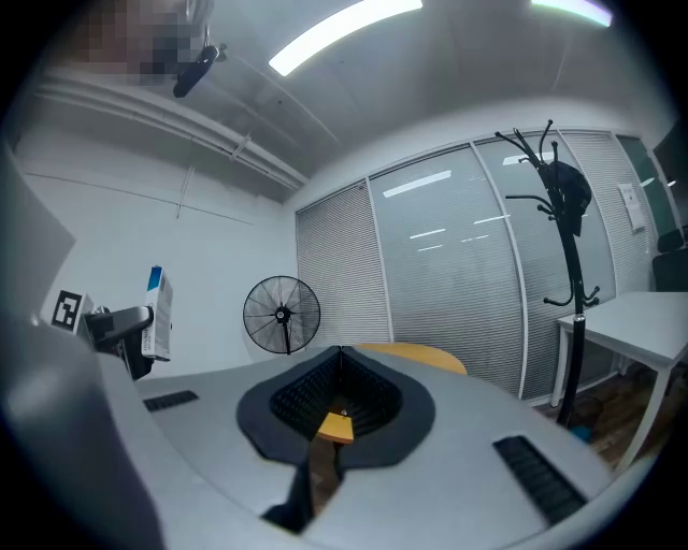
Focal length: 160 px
checking depth order, the surface at (463, 247) or the surface at (235, 293) nearer the camera? Answer in a sentence. Out of the surface at (463, 247) and the surface at (235, 293), closest to the camera is the surface at (463, 247).
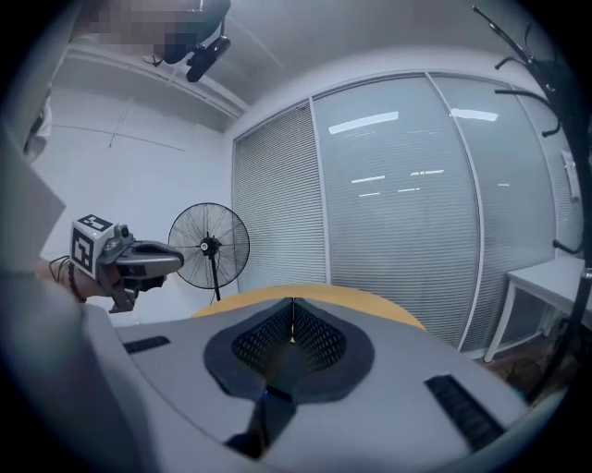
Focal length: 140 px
checking depth order, the surface at (333, 266) or the surface at (251, 209) nearer the camera? Answer in a sentence. Out of the surface at (333, 266) and the surface at (251, 209), closest to the camera is the surface at (333, 266).
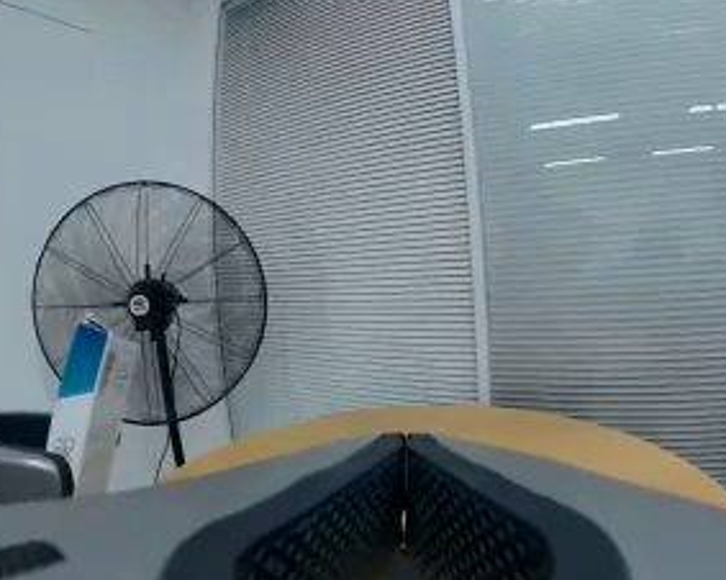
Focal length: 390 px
checking depth order, the surface at (268, 239) or the surface at (65, 311) nearer the camera? Answer in a sentence. Out of the surface at (268, 239) and the surface at (65, 311), closest to the camera is the surface at (65, 311).
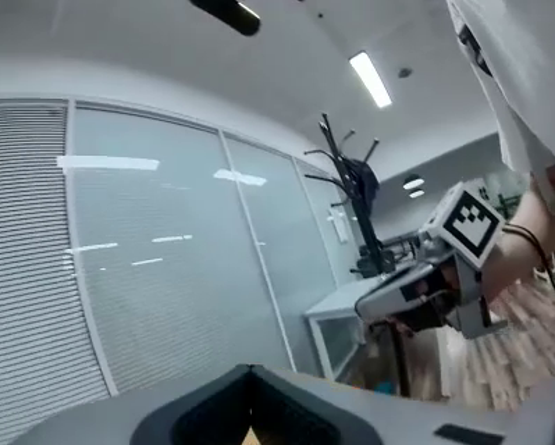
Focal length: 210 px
checking depth order, the surface at (228, 285) or the surface at (281, 251) nearer the camera? Answer in a sentence. Out of the surface at (228, 285) and the surface at (281, 251), closest to the camera is the surface at (228, 285).
